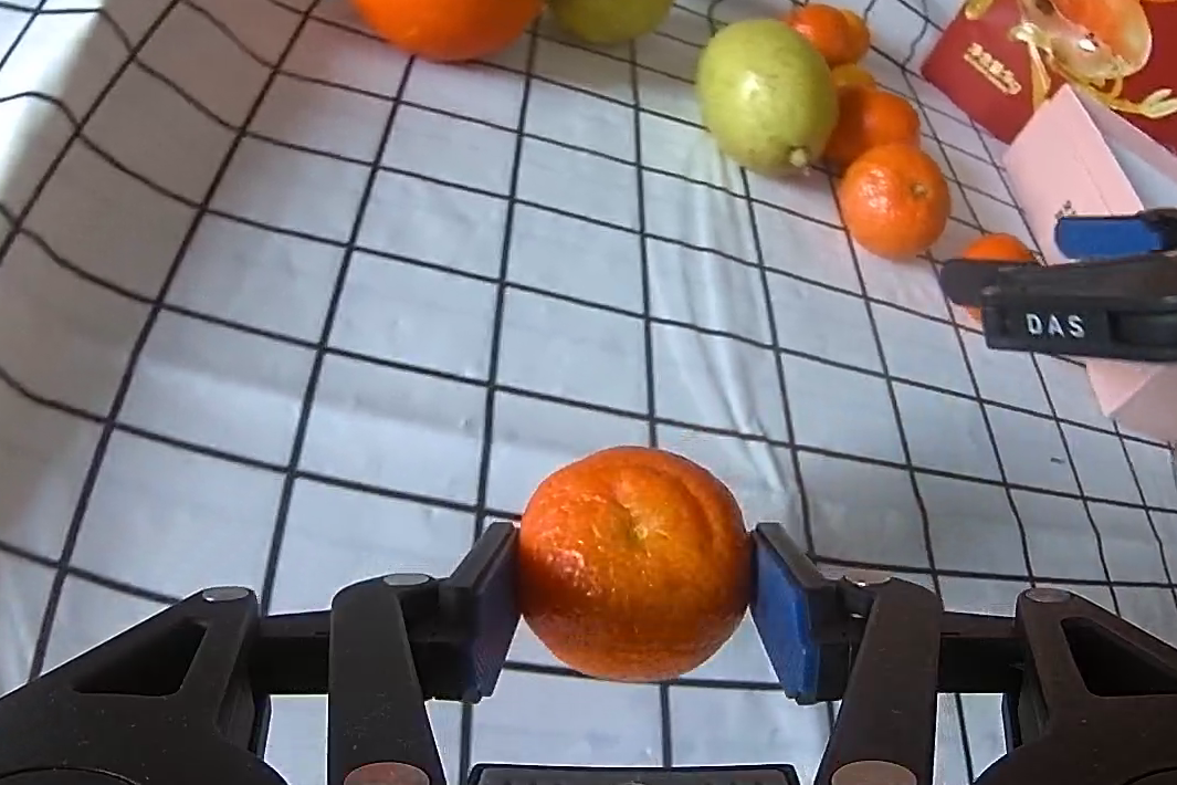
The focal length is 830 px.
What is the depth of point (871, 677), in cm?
7.8
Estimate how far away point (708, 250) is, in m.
0.301
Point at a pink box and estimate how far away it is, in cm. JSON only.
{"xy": [1078, 159], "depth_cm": 39.8}
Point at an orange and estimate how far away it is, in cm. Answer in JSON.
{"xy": [636, 573], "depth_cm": 12.6}
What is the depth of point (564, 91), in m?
0.332
